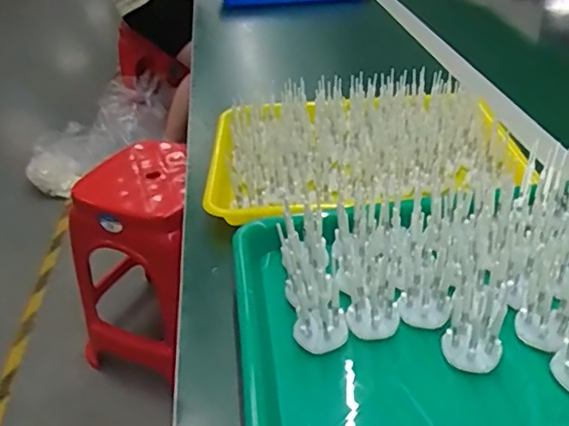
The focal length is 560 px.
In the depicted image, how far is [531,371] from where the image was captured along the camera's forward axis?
14.80 inches

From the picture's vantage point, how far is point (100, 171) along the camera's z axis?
44.05 inches

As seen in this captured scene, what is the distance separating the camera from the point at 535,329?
15.40 inches

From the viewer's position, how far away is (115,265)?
4.271 ft

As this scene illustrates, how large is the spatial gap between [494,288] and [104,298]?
115.5 centimetres

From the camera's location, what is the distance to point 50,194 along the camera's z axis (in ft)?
5.531

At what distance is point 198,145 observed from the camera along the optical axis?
736mm

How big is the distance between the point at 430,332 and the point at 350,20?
2.989ft

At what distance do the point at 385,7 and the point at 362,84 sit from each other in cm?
51.4

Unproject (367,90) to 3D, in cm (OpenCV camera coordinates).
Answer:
(9.8, -14.5, 66.4)

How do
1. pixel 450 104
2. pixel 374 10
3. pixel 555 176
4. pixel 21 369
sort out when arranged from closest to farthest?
1. pixel 555 176
2. pixel 450 104
3. pixel 374 10
4. pixel 21 369

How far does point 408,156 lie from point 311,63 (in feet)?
2.397

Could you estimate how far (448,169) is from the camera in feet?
1.933

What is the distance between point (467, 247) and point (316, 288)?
120 mm

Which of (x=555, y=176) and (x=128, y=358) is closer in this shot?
(x=555, y=176)

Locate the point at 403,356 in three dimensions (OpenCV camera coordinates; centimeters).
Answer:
(8.4, 10.1, 39.8)

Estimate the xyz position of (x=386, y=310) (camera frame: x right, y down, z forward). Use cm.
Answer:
(7.4, 7.1, 40.9)

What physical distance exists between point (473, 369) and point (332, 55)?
3.207 feet

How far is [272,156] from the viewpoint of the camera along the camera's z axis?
601mm

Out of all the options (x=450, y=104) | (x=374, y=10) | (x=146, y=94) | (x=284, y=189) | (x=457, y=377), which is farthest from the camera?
(x=146, y=94)

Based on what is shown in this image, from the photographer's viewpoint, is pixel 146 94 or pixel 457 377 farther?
pixel 146 94

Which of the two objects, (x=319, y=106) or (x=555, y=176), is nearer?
(x=555, y=176)

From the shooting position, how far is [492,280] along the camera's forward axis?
0.418 meters
